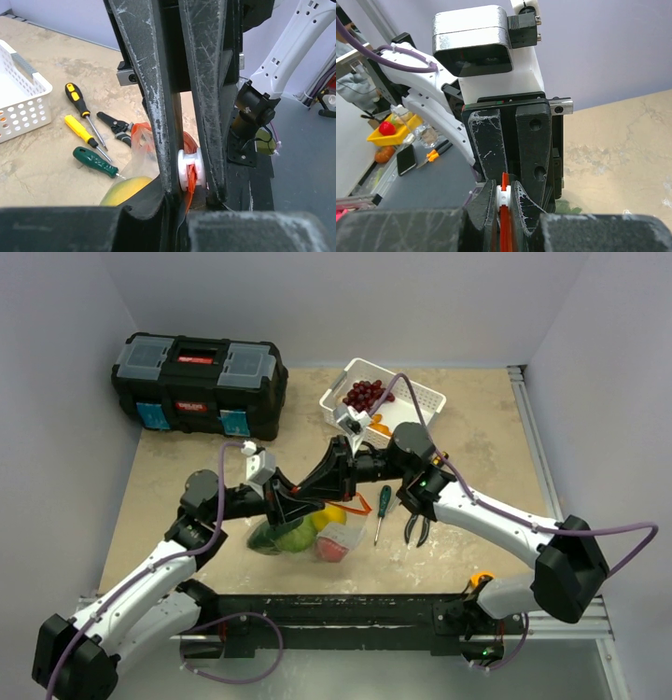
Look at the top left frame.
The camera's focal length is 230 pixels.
### At what distance from the camera does the slider at [192, 170] appear? Reply in plain English.
The camera is 0.080 m from the slider at [192, 170].

### How far is the surface at [1, 129] from where the picture was taken? Reply in plain English.
Roughly 0.412 m from the viewpoint.

### Figure out whether the surface at [206, 42] or the surface at [30, 198] is nearer the camera. Reply in plain English.
The surface at [206, 42] is in front.

